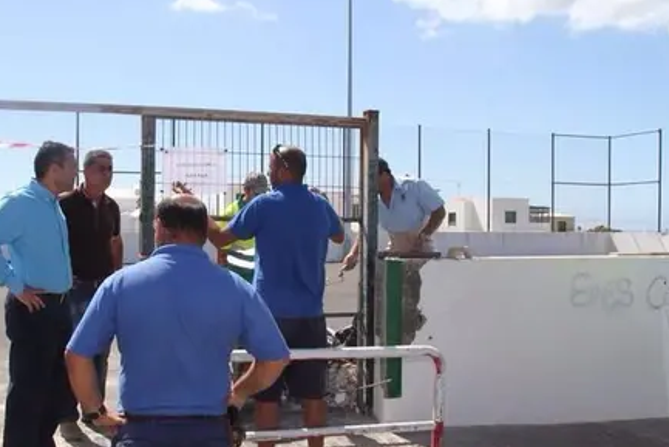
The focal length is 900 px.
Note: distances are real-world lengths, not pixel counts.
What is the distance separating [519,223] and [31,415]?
3109cm

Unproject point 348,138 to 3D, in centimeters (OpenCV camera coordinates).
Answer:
(10, -65, 692)

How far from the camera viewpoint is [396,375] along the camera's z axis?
6626mm

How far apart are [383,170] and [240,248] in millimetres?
1278

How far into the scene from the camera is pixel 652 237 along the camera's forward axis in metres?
28.8

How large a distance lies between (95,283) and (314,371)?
5.57 ft

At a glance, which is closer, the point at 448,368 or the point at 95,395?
the point at 95,395

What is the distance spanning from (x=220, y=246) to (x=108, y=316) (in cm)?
211

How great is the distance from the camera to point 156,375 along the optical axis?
9.55 ft

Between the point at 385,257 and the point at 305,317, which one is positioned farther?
the point at 385,257

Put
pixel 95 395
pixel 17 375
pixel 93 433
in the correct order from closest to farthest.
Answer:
1. pixel 95 395
2. pixel 17 375
3. pixel 93 433

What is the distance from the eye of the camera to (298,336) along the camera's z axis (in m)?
5.16

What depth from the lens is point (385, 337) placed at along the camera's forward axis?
660cm

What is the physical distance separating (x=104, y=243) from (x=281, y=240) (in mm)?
1522

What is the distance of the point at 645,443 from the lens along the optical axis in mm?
6613

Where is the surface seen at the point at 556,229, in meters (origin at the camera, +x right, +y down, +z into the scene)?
(7.34, 0.21, 30.34)

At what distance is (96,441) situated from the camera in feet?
19.4

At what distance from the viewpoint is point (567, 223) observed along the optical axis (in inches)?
1184

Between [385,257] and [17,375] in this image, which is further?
[385,257]

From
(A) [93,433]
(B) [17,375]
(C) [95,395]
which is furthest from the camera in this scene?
(A) [93,433]

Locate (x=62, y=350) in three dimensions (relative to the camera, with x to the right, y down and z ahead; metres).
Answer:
(-1.51, 0.70, 4.90)

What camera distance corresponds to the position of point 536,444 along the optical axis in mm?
6423

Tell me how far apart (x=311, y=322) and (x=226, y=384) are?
2.16 meters
